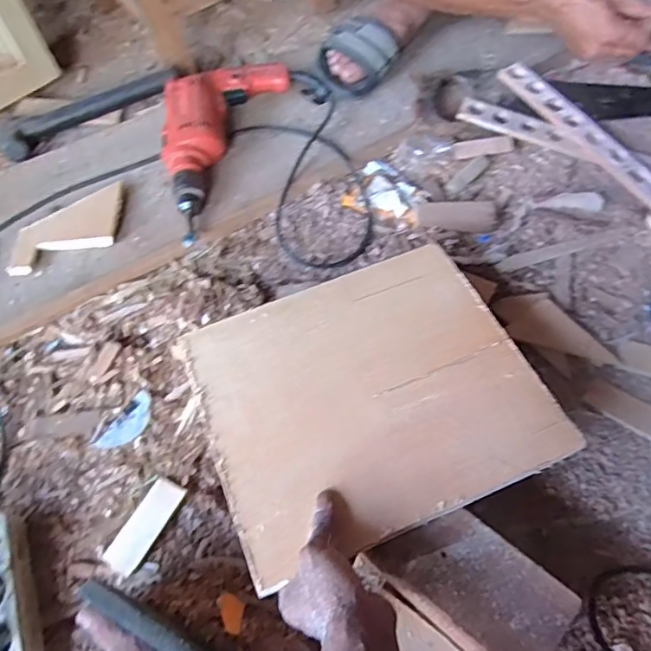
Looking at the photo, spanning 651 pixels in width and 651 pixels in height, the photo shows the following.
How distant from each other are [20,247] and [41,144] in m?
0.249

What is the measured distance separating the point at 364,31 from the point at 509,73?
23.4 centimetres

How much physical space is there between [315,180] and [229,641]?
1.920 feet

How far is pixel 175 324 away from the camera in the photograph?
2.265ft

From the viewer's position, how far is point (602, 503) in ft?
1.847

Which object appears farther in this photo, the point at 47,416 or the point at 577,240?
the point at 577,240

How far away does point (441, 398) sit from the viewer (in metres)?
0.531

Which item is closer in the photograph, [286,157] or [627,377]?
[627,377]

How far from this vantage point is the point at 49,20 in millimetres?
1082

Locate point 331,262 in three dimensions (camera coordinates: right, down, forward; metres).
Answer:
(0.009, -0.087, 0.751)

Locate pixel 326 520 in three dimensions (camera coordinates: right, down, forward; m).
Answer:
(0.001, 0.166, 0.460)

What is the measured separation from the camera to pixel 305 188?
78.4 cm

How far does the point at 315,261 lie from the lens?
29.49 inches

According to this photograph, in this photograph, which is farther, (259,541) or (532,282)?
(532,282)

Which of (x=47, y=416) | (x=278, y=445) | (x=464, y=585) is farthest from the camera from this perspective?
(x=47, y=416)

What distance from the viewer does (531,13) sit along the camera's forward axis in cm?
72.2

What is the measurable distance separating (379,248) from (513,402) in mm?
314

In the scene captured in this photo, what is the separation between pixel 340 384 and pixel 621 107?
680mm

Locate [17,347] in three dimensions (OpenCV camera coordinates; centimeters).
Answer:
(-38.5, 2.8, 67.7)

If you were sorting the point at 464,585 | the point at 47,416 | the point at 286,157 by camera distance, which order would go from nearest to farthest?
1. the point at 464,585
2. the point at 47,416
3. the point at 286,157

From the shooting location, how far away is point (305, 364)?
0.560m

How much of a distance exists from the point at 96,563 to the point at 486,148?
754 millimetres

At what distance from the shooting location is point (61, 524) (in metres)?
0.577
